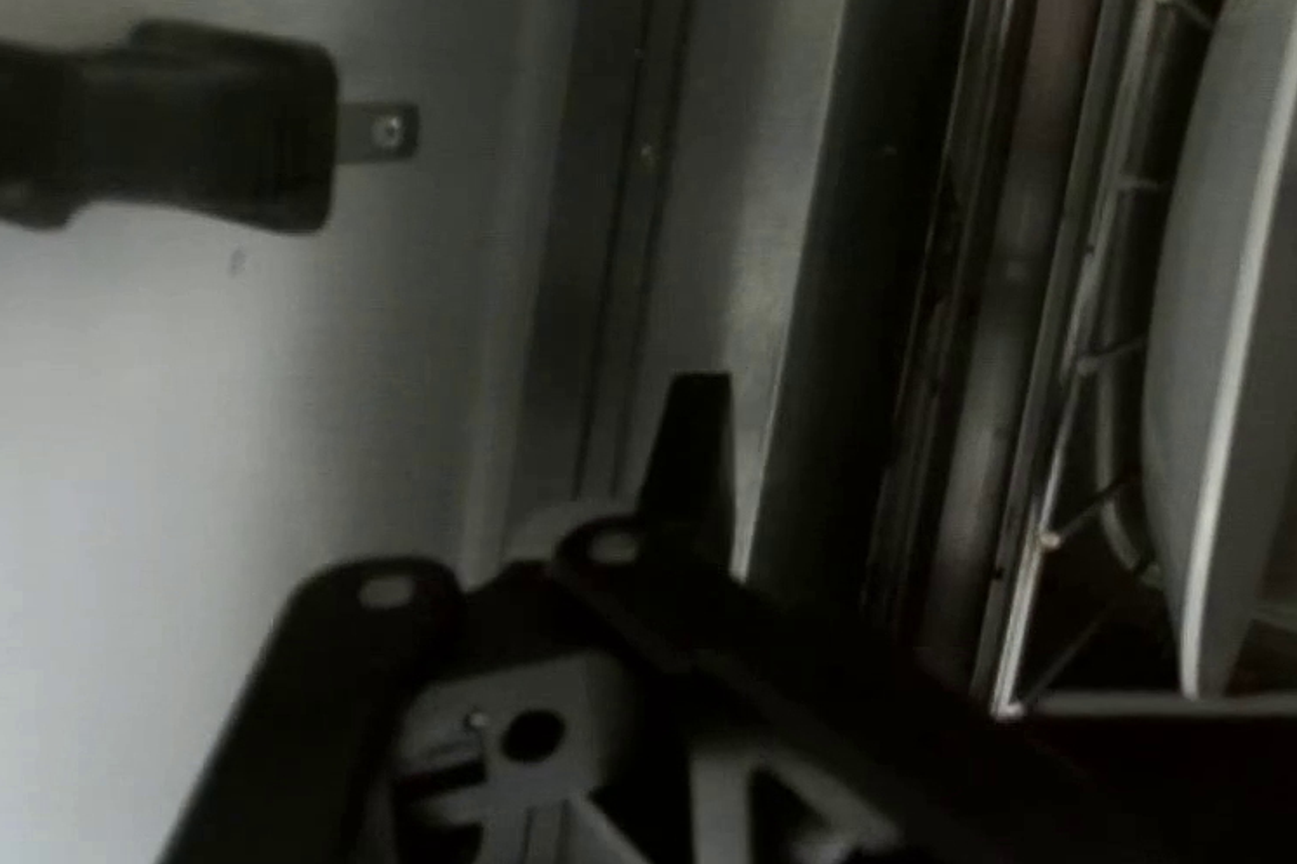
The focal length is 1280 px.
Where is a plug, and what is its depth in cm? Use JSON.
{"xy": [152, 124], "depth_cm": 10.6}
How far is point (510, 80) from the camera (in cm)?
17.8
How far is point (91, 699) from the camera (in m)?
0.140
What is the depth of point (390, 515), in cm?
17.6
